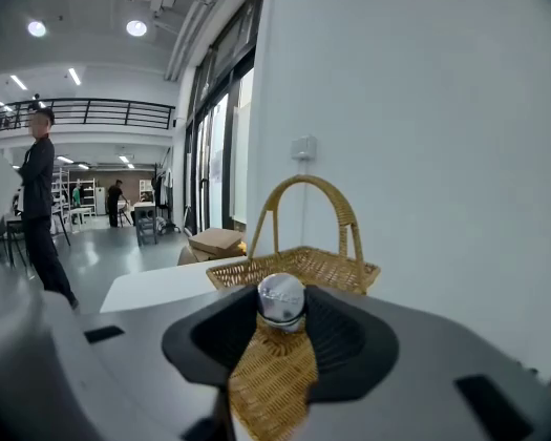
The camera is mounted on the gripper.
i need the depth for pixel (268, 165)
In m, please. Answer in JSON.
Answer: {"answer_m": 0.720}
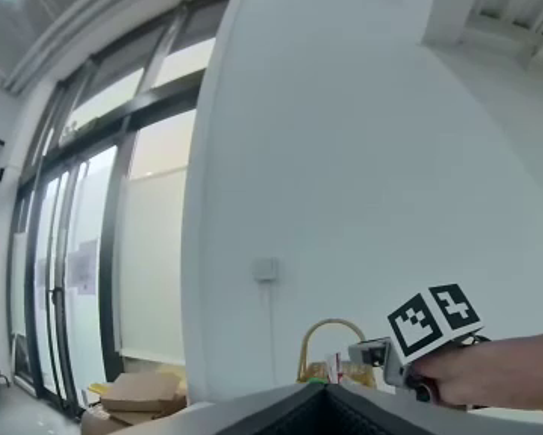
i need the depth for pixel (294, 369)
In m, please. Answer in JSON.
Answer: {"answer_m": 0.699}
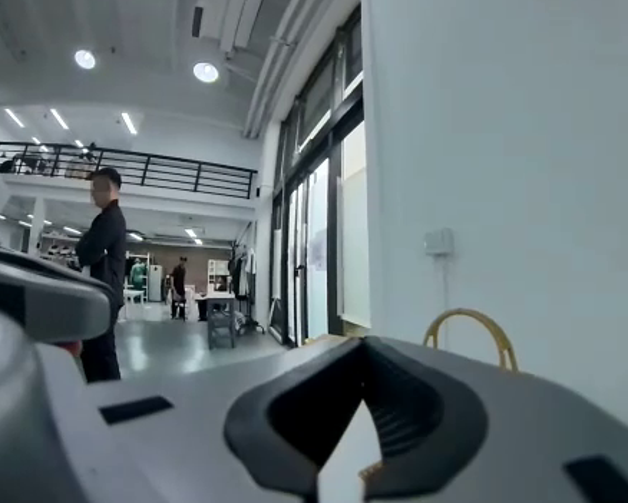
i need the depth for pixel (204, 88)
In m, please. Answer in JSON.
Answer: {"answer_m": 4.562}
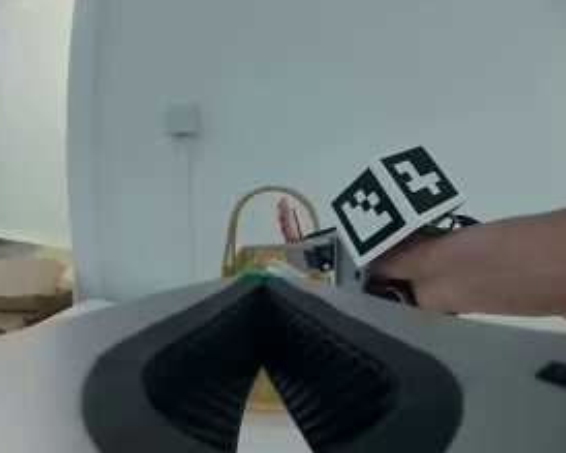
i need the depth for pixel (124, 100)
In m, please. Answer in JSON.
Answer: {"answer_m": 0.762}
